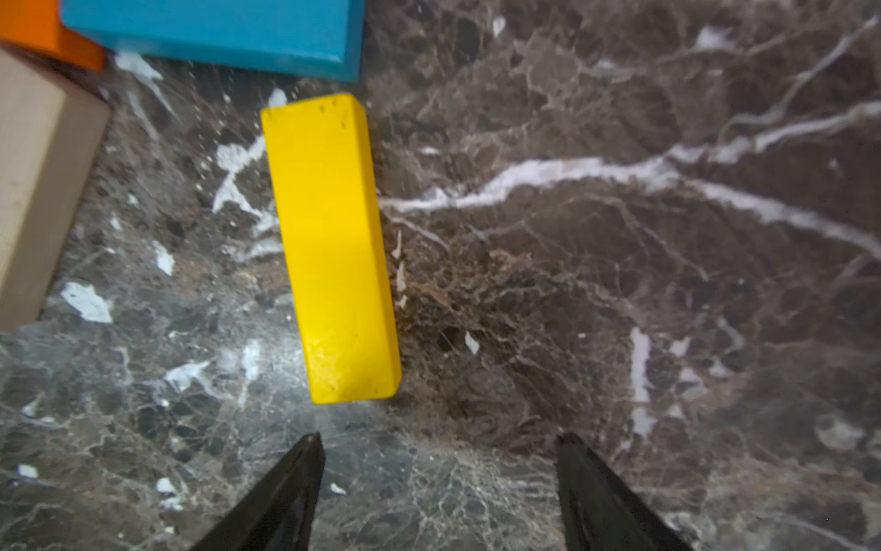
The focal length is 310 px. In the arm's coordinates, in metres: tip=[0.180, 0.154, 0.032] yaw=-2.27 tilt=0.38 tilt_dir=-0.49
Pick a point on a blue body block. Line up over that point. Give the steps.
Blue body block: pixel (298, 37)
Spot straight below the gripper: (444, 410)
Offset right in the image ≈ -0.043 m
Offset up in the image ≈ 0.116 m
Image right, in the arm's axes = (cos(yaw), sin(yaw)) = (cos(-2.27), sin(-2.27)) = (-0.644, -0.765)
Image up, in the arm's axes = (-sin(yaw), cos(yaw)) = (0.765, -0.644)
Move = offset right × image right + offset up × image up = -0.043 × (-0.644, -0.765) + 0.116 × (0.765, -0.644) = (0.116, -0.042) m
New position = tip + move = (0.180, 0.154) + (0.116, -0.042) = (0.296, 0.112) m
Length of the move = √(0.116² + (-0.042)²) = 0.123 m
Lined up before the move (within 0.02 m)? 0.123 ≥ 0.02, so no
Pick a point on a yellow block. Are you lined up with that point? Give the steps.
Yellow block: pixel (316, 131)
Spot straight below the gripper: (444, 410)
Offset right in the image ≈ -0.038 m
Offset up in the image ≈ 0.091 m
Image right, in the arm's axes = (cos(yaw), sin(yaw)) = (cos(-2.27), sin(-2.27)) = (-0.644, -0.765)
Image up, in the arm's axes = (-sin(yaw), cos(yaw)) = (0.765, -0.644)
Move = offset right × image right + offset up × image up = -0.038 × (-0.644, -0.765) + 0.091 × (0.765, -0.644) = (0.094, -0.030) m
New position = tip + move = (0.180, 0.154) + (0.094, -0.030) = (0.274, 0.124) m
Length of the move = √(0.094² + (-0.030)²) = 0.099 m
Lined up (within 0.02 m)? 0.099 ≥ 0.02, so no
